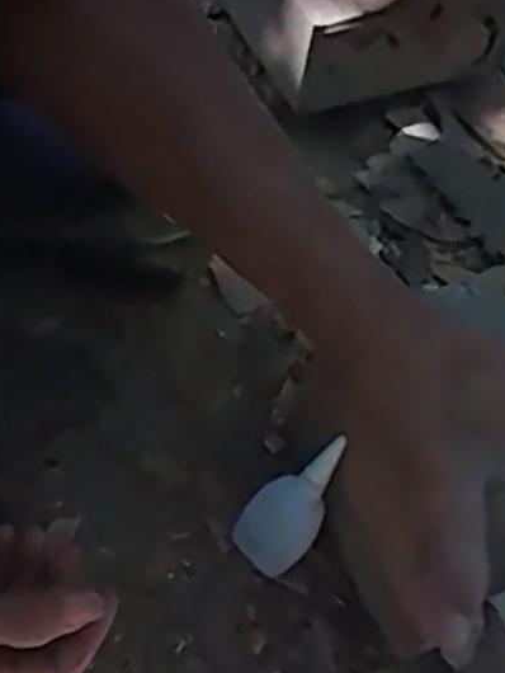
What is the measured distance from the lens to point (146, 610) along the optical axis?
0.55 metres

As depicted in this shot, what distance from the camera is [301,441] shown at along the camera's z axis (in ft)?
1.95

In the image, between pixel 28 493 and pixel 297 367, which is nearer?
pixel 28 493

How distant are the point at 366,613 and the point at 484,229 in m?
0.31

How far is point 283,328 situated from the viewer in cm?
65.1

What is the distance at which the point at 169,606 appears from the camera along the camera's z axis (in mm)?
549

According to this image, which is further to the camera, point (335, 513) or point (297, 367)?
point (297, 367)

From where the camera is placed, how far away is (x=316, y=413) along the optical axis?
60.6cm

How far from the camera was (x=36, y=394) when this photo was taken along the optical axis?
61.4 centimetres

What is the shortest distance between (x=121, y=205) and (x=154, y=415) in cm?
15.5

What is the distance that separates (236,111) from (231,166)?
0.02 meters

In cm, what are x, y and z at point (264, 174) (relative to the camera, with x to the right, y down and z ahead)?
(0.3, -6.2, 36.8)

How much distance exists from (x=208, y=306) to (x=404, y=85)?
9.26 inches

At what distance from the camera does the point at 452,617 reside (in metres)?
0.31

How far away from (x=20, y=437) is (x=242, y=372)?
0.16 metres

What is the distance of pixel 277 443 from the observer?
23.39 inches

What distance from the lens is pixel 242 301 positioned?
0.66 metres

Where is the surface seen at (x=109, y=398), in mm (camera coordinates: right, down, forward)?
(-98, 42, 617)

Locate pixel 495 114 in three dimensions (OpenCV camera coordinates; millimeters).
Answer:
(189, -173, 780)

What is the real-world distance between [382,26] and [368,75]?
40 millimetres
